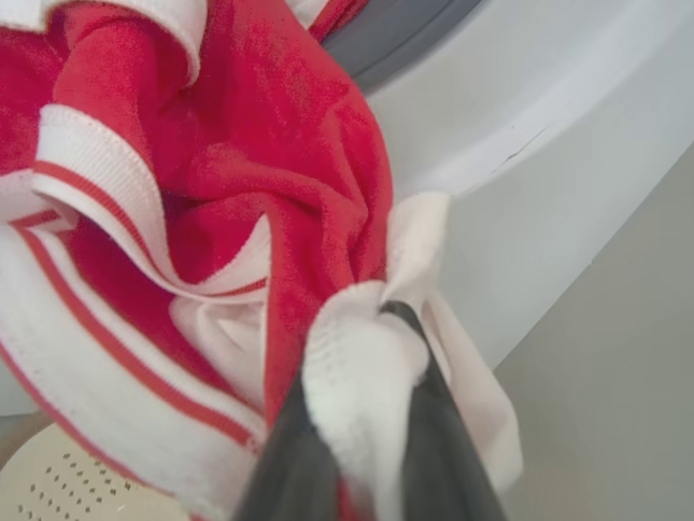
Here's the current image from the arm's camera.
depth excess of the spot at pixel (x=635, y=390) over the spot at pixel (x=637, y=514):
80 millimeters
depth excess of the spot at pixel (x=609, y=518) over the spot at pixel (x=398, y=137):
196 millimeters
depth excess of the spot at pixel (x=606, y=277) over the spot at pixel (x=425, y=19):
423 millimeters
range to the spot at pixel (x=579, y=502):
470 millimeters
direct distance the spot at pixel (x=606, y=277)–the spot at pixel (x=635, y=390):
155 millimeters
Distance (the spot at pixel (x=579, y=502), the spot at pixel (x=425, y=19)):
451 millimeters
